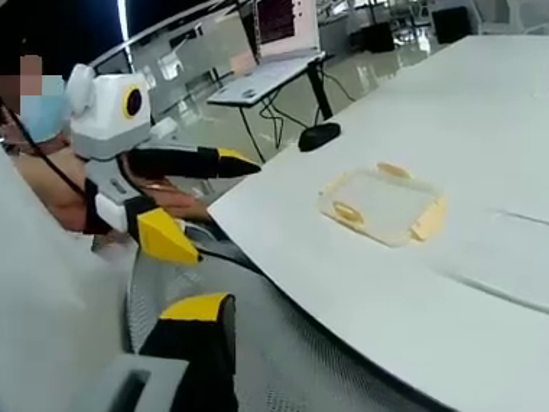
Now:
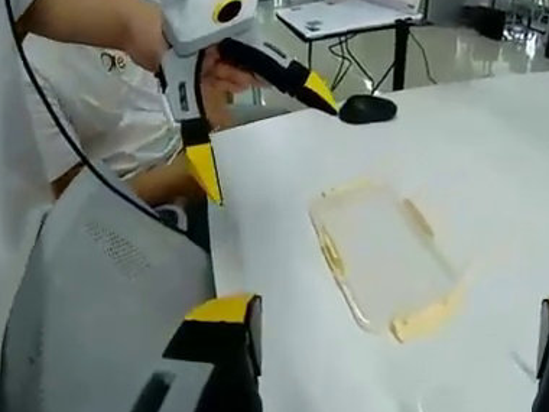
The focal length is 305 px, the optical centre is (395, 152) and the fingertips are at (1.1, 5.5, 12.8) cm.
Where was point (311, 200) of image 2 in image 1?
[314, 201]
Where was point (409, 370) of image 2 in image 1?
[437, 251]
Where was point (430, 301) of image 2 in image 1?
[426, 206]
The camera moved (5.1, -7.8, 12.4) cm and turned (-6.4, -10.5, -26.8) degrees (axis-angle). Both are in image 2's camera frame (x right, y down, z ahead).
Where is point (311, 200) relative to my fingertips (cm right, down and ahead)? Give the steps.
In image 1: (314, 201)
Lens distortion: small
Corrected for the turn = (314, 201) rotated by (6.4, 10.5, 26.8) degrees = (365, 139)
Disparity in y = 139 - 200 = -61 px
Pixels from centre = 139 - 152 = -13 px
Depth = (focal length * move down - pixels from centre * move ahead) / disparity = (305 * (-7.8) - (-13) * 12.4) / (-61) = (-2379 - (-161.2)) / (-61) = -2217.8 / (-61) = 36.4 cm
Right of the camera: about -10.4 cm
Down from the camera: about 5.9 cm
From the fingertips = (right, down, depth) - fingertips = (-10.4, 5.9, 36.4) - (1.1, 5.5, 12.8) = (-11.5, 0.4, 23.6) cm
If I closed now, would that point be between the fingertips? no
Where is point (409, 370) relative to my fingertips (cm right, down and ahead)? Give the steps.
In image 1: (437, 251)
Lens distortion: too large to triangulate
Depth: about 20.4 cm
Right of the camera: about 1.2 cm
Down from the camera: about 18.0 cm
From the fingertips = (right, down, depth) - fingertips = (1.2, 18.0, 20.4) - (1.1, 5.5, 12.8) = (0.1, 12.5, 7.6) cm
If I closed now, would that point be between the fingertips? no
